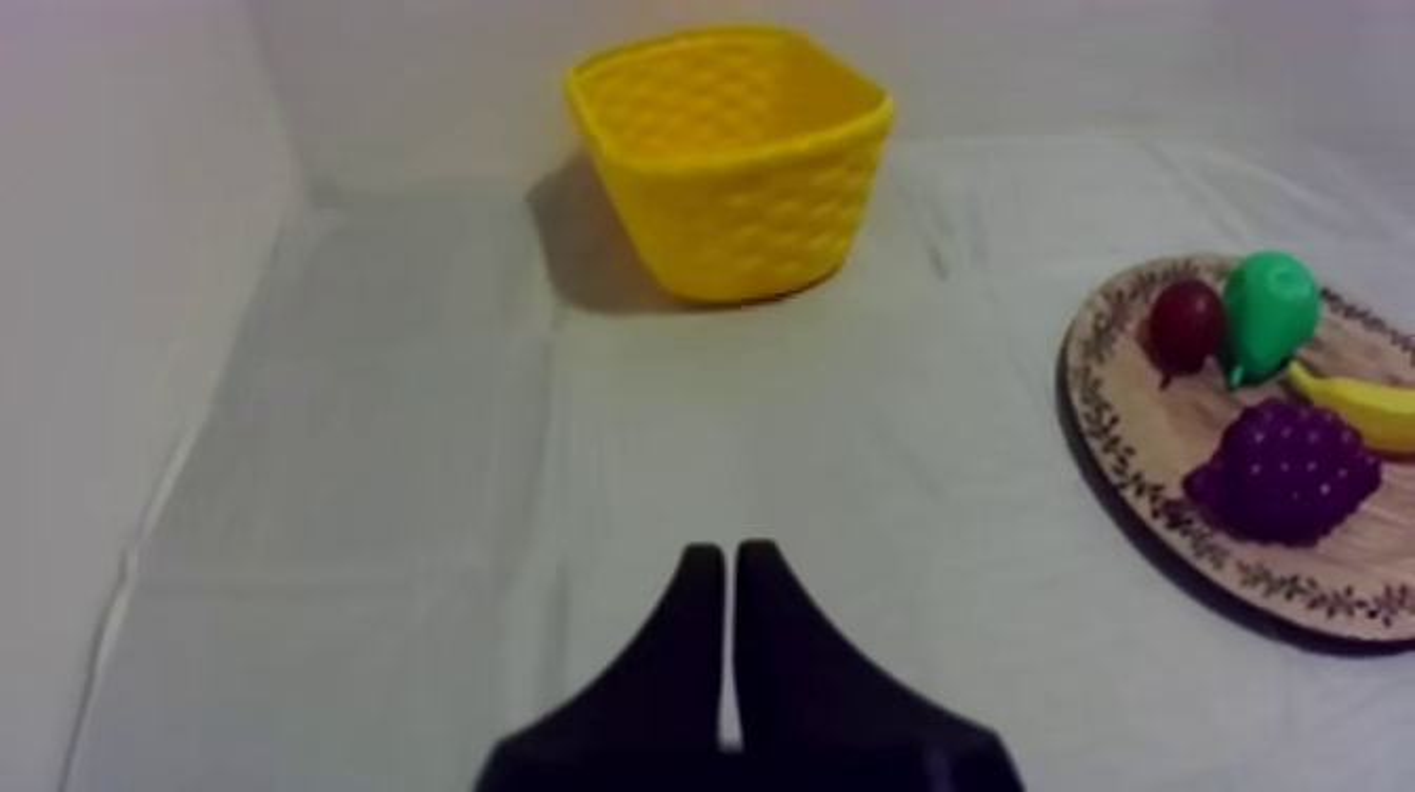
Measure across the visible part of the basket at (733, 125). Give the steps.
Real span ~ 17.7 cm
Opposite edges: (608, 193), (890, 123)
Span in the image = sqrt((890 - 608)**2 + (193 - 123)**2) = 291 px
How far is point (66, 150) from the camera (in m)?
0.351
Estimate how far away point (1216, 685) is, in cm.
29.8
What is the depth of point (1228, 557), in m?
0.334
